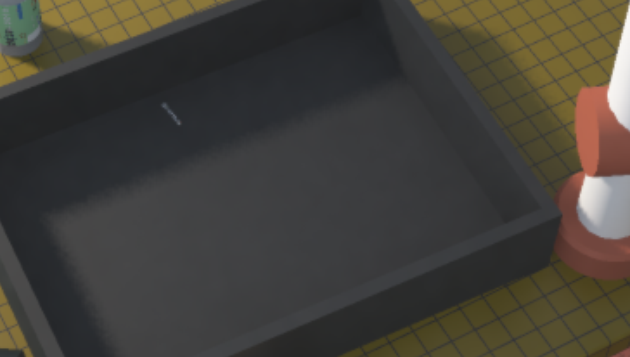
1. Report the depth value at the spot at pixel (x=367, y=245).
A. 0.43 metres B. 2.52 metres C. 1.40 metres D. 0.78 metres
C.
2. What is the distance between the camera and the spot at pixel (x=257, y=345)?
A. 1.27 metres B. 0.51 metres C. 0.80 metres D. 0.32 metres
A.
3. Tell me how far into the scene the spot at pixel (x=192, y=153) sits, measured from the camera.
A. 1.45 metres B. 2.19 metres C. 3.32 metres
A.
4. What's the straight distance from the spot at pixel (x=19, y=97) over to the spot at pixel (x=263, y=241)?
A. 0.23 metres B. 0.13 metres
A.
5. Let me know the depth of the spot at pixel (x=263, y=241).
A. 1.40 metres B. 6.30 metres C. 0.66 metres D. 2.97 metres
A.
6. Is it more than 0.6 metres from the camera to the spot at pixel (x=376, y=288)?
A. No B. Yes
B.
